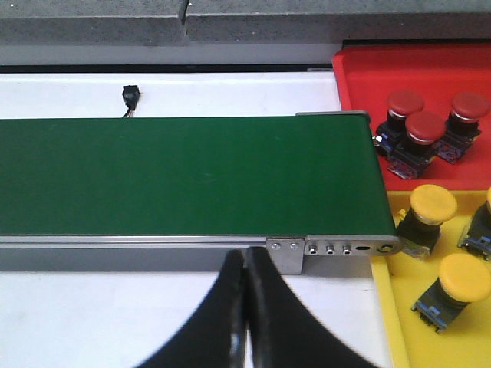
The actual distance between the red button at pixel <404, 103> and the red tray at pixel <439, 70> is close to 193 millimeters.
The real-world width of the red button at pixel <404, 103> is close to 35 millimeters.
The red button at pixel <404, 103> is at a depth of 401 millimeters.
The distance from the camera to the yellow tray at pixel <403, 277> is 362 millimeters.
